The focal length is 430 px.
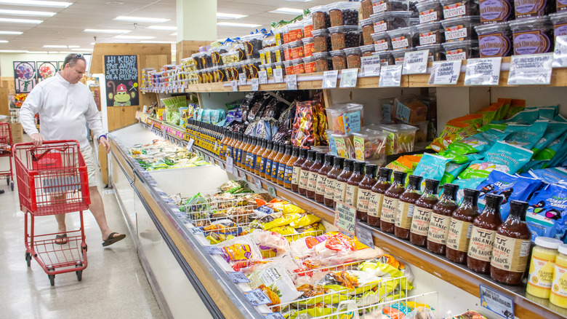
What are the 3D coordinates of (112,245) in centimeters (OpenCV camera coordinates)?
(-180, 90, 449)

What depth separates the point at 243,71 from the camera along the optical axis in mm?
2844

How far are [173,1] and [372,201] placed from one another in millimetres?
9498

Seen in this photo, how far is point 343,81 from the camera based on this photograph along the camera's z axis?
166 centimetres

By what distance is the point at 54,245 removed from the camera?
4.38 metres

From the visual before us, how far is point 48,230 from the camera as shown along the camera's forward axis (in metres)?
4.86

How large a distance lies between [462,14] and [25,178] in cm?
372

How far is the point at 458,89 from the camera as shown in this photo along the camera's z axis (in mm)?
1827

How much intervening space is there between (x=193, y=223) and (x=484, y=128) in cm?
154

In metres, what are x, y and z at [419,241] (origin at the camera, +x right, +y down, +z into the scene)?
(0.40, 0.24, 1.25)

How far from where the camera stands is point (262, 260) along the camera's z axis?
1814 mm

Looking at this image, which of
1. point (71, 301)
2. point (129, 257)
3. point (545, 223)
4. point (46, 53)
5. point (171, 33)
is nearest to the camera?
point (545, 223)

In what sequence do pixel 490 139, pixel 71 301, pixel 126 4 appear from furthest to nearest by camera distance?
1. pixel 126 4
2. pixel 71 301
3. pixel 490 139

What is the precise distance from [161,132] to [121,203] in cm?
101

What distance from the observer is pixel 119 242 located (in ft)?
15.0

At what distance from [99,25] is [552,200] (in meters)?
14.3

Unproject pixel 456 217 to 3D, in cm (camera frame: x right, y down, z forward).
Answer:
(45, 15, 111)

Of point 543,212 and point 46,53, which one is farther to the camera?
point 46,53

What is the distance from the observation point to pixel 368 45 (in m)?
1.57

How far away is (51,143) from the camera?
149 inches

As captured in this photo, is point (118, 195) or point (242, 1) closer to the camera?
point (118, 195)

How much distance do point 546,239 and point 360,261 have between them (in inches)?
36.8

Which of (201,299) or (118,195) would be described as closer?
(201,299)
